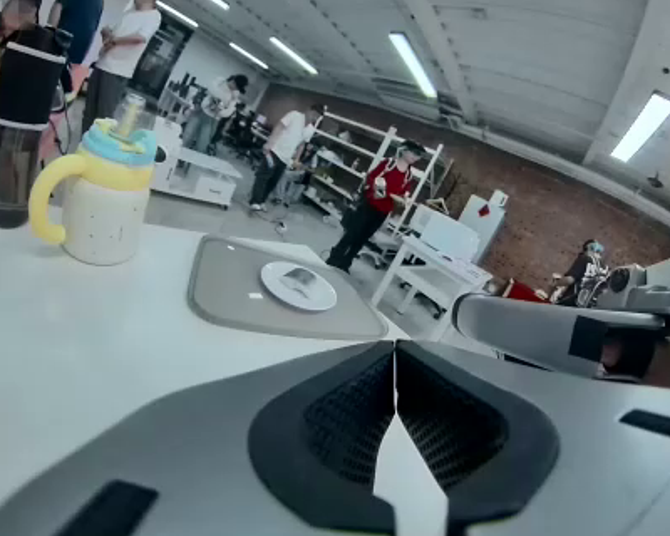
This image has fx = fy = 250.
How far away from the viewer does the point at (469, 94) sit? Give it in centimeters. 273.0
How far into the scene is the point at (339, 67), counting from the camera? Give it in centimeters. 386.5
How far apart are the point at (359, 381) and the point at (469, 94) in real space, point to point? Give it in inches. 161.3
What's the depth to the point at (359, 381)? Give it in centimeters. 9.0
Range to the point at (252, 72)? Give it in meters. 4.327
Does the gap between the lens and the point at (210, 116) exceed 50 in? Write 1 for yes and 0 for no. 1
